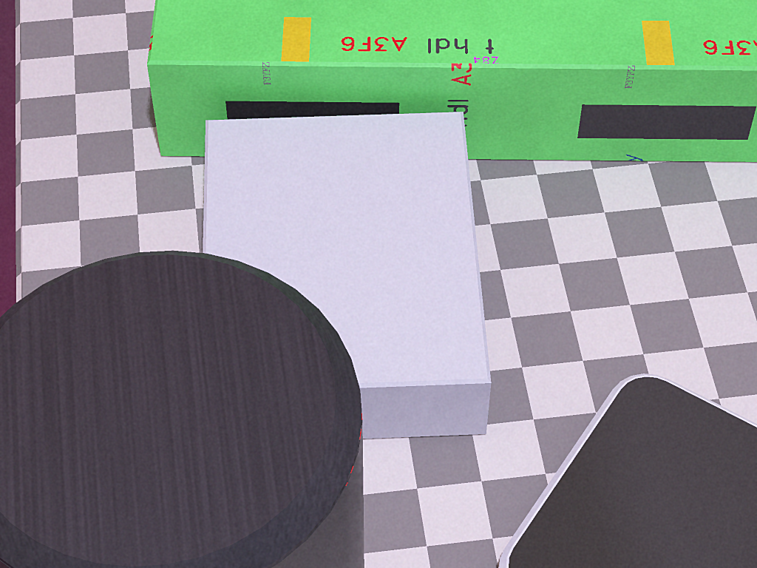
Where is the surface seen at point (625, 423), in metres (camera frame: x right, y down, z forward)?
(0.058, 0.033, 0.397)

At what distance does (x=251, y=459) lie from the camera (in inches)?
10.17

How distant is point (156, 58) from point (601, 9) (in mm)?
116

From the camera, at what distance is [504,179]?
453 mm

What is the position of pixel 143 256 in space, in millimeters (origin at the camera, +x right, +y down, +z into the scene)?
(-39, -5, 282)

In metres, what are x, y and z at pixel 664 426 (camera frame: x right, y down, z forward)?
(0.067, 0.033, 0.396)

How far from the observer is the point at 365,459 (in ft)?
1.313

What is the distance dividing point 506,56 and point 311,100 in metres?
0.052

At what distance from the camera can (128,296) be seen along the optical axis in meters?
0.277

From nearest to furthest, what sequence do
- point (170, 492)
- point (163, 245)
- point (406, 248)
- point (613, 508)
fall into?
point (170, 492) < point (613, 508) < point (406, 248) < point (163, 245)

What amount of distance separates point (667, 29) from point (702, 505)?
0.416 feet

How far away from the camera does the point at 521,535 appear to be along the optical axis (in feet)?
1.244

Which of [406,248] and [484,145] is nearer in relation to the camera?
[406,248]

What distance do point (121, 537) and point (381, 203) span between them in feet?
0.593

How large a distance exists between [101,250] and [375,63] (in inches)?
3.37

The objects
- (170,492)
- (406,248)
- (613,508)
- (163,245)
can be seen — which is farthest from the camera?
(163,245)

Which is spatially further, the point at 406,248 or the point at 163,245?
the point at 163,245

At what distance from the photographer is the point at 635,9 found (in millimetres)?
440

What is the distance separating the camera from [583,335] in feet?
1.385

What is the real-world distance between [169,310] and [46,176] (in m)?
0.189

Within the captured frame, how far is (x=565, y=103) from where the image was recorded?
1.438 feet

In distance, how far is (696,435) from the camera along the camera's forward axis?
39.5cm

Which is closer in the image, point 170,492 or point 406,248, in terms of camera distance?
point 170,492
